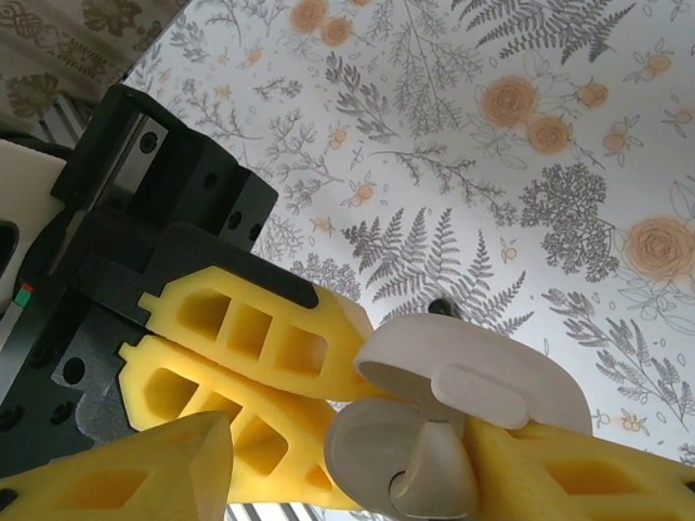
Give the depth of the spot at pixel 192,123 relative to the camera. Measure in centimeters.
49.6 cm.

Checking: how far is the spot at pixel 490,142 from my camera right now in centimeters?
36.8 cm.

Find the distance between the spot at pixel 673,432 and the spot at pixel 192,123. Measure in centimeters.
47.4 cm.

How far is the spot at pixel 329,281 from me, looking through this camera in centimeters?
40.3 cm.

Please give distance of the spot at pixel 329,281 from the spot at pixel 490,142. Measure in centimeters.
16.6 cm.

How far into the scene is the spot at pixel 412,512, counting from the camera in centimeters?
9.0 cm.

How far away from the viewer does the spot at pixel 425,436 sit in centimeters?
8.8 cm.

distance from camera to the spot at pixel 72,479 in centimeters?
6.8 cm.

